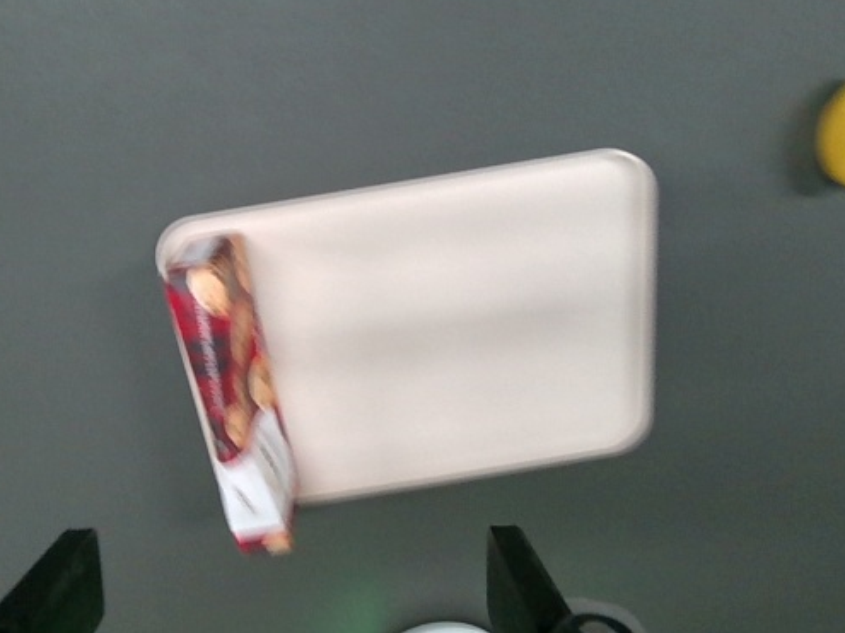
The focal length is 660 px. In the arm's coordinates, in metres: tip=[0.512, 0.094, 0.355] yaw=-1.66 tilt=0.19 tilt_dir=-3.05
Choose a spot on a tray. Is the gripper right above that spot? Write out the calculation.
Tray: pixel (470, 328)
Spot straight below the gripper: (301, 224)
Gap right in the image ≈ 0.132 m
Gap up in the image ≈ -0.087 m
Image right, in the arm's axes = (cos(yaw), sin(yaw)) = (cos(-1.66), sin(-1.66)) = (-0.089, -0.996)
Image up, in the arm's axes = (-sin(yaw), cos(yaw)) = (0.996, -0.089)
Move = gap right × image right + gap up × image up = 0.132 × (-0.089, -0.996) + (-0.087) × (0.996, -0.089) = (-0.098, -0.124) m
Target = tip + move = (0.512, 0.094) + (-0.098, -0.124) = (0.414, -0.030) m
Length of the move = √((-0.098)² + (-0.124)²) = 0.158 m
Lined up (within 0.02 m)? 0.158 ≥ 0.02, so no
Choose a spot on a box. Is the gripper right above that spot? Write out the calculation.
Box: pixel (234, 391)
Spot straight below the gripper: (301, 224)
Gap right in the image ≈ -0.047 m
Gap up in the image ≈ -0.093 m
Image right, in the arm's axes = (cos(yaw), sin(yaw)) = (cos(-1.66), sin(-1.66)) = (-0.089, -0.996)
Image up, in the arm's axes = (-sin(yaw), cos(yaw)) = (0.996, -0.089)
Move = gap right × image right + gap up × image up = -0.047 × (-0.089, -0.996) + (-0.093) × (0.996, -0.089) = (-0.088, 0.055) m
Target = tip + move = (0.512, 0.094) + (-0.088, 0.055) = (0.424, 0.149) m
Length of the move = √((-0.088)² + 0.055²) = 0.104 m
Lined up (within 0.02 m)? 0.104 ≥ 0.02, so no
